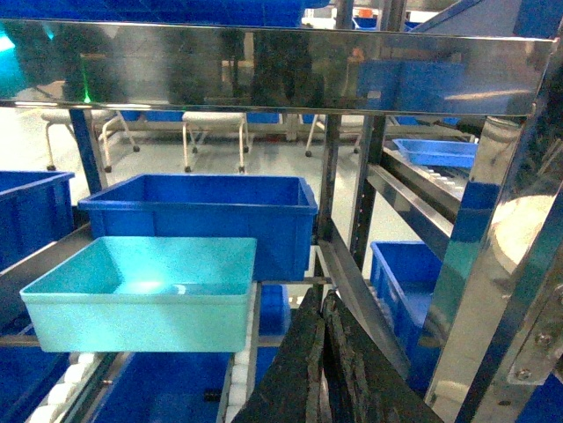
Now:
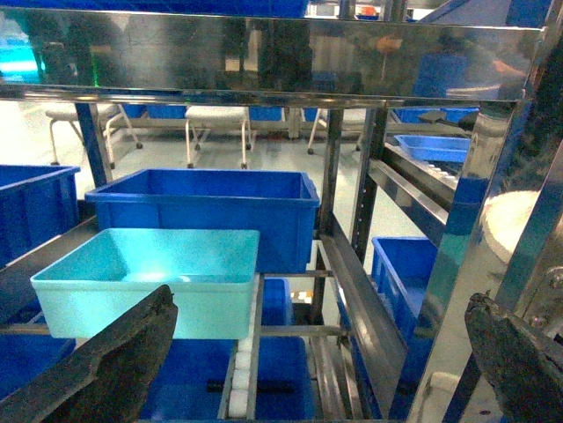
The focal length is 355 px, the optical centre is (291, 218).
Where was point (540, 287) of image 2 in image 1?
[547, 304]
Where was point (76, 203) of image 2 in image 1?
[70, 208]
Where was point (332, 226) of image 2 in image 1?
[330, 231]
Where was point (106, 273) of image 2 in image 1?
[99, 284]
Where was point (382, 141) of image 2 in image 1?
[380, 146]
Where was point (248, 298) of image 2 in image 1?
[245, 309]
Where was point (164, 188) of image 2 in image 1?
[159, 194]
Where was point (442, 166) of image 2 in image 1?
[442, 170]
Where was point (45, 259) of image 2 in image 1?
[38, 268]
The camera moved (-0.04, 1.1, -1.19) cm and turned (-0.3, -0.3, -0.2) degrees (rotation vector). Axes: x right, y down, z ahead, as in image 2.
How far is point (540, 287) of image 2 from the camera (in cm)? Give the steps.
In image 1: (547, 304)
Lens distortion: small
Without the rotation = (547, 304) rotated by (0.3, 0.3, 0.2) degrees = (549, 303)
Parallax in y = 303 - 287 = 16 px
Pixels from centre = 303 - 218 = 85 px
Depth = (focal length · move down - pixels from centre · move ahead) / parallax = (355 · 1.1 - 85 · (-1.19)) / 16 = (390.5 - (-101.15)) / 16 = 491.65 / 16 = 30.7 cm
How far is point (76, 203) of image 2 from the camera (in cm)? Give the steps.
In image 1: (70, 208)
Lens distortion: small
Without the rotation = (70, 208) rotated by (0.3, 0.3, 0.2) degrees = (73, 205)
Parallax in x = 73 - 76 = -3 px, too small to triangulate
Depth by eye ≈ 102.7 cm
